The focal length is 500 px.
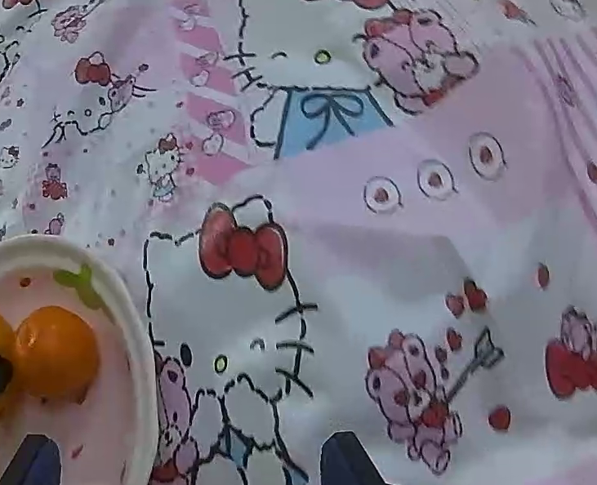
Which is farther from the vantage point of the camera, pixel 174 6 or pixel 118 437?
pixel 174 6

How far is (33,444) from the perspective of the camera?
9.2 cm

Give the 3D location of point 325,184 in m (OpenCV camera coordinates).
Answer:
(0.011, -0.023, 0.204)

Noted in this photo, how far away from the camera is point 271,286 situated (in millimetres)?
193

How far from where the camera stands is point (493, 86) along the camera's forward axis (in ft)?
0.613

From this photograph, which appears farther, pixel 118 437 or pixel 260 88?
pixel 260 88

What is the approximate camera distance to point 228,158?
0.228m

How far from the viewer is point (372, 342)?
173 millimetres

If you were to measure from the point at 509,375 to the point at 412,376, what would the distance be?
0.037 metres

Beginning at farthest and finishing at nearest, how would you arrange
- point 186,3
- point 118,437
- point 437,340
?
point 186,3 > point 118,437 > point 437,340

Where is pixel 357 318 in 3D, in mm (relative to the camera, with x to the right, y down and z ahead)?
(21, 26, 177)

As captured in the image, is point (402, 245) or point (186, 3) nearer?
point (402, 245)

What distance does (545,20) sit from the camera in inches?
7.22

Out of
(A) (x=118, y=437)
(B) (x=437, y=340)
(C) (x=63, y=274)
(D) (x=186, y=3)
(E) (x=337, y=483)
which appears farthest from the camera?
(D) (x=186, y=3)

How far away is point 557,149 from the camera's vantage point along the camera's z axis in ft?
0.570

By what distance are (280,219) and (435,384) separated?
88 mm

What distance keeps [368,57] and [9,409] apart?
25.6 cm

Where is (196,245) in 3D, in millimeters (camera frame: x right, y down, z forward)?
(-44, 1, 216)

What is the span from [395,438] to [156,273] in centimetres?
12.6

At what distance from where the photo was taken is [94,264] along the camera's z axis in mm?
221

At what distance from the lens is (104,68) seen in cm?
28.4

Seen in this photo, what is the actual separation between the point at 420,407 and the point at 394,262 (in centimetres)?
5.2

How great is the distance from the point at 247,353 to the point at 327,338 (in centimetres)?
3.3
